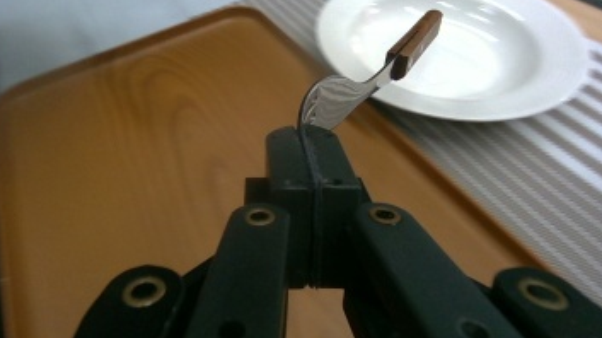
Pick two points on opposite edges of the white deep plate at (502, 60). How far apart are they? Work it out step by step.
Real size ≈ 20.8 cm
Edge pixels: (314, 28), (588, 62)
Apparent size = sqrt((588 - 314)^2 + (62 - 28)^2) = 276 px
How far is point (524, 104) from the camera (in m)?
0.256
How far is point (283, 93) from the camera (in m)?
0.316
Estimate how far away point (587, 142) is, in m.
0.264
